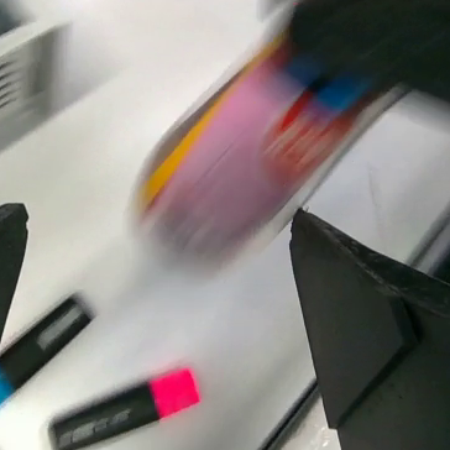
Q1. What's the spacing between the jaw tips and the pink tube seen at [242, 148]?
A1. ~4cm

